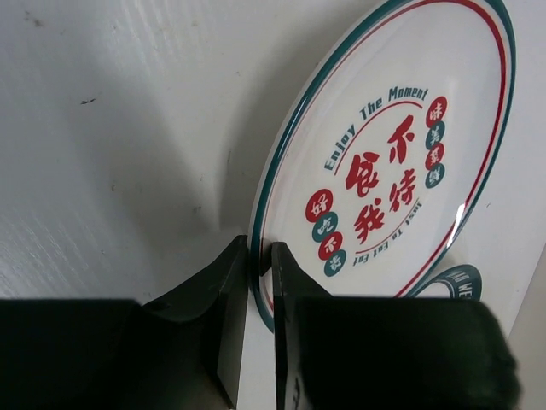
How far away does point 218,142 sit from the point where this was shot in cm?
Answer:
12.8 cm
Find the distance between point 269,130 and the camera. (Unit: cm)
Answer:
13.8 cm
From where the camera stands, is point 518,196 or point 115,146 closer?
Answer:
Point 115,146
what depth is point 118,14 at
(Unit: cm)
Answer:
9.6 cm
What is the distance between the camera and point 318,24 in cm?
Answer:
13.2 cm
